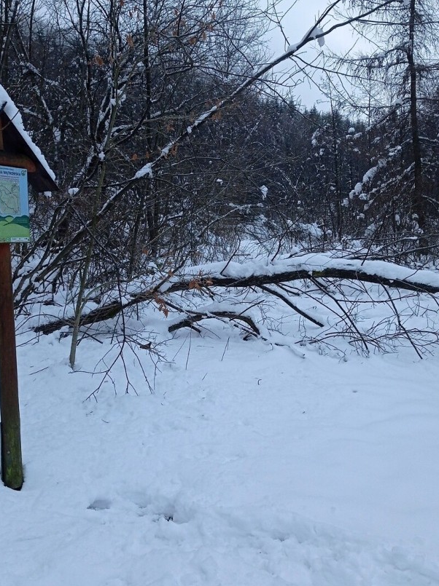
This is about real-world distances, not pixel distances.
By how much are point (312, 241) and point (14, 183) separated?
5592 millimetres

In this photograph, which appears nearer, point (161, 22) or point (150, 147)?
point (161, 22)

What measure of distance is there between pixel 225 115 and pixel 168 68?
1.03 m

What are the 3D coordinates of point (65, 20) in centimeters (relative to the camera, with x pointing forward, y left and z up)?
(907, 298, 534)

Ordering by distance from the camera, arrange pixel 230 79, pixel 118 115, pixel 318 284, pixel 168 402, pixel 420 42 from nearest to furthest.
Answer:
pixel 168 402 < pixel 318 284 < pixel 230 79 < pixel 118 115 < pixel 420 42

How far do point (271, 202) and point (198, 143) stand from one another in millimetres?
2105

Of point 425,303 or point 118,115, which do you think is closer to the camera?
point 425,303

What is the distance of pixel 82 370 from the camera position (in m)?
4.90

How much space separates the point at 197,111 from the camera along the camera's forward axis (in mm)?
7441

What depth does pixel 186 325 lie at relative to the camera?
603cm

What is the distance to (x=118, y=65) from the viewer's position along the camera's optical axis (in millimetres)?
4609

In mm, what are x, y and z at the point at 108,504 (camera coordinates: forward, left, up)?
(2925, 679, -1303)

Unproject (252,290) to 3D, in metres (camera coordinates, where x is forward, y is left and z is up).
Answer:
(6.17, -0.45, 0.04)

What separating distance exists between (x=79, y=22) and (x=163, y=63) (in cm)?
208

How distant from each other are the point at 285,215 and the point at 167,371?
13.0ft

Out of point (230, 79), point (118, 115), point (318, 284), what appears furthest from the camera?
point (118, 115)

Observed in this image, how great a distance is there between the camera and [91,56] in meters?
8.30

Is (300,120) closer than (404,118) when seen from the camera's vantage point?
Yes

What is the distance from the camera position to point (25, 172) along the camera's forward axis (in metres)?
3.03

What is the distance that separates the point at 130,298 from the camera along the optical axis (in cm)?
599

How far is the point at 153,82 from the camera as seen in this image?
332 inches

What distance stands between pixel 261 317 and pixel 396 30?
819 cm

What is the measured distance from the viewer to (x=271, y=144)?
11956 mm
